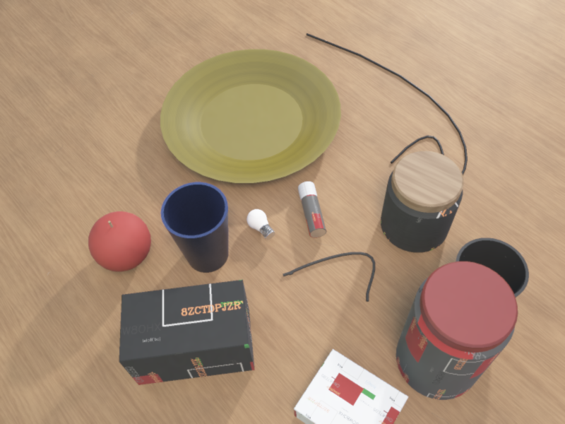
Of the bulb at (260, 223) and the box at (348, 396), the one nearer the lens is the box.
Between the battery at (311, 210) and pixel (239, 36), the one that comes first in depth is the battery at (311, 210).
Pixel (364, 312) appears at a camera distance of sixty-two centimetres.
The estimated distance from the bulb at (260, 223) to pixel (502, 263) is twenty-seven centimetres.
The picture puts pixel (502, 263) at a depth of fifty-nine centimetres.
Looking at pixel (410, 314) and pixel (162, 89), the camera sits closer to pixel (410, 314).
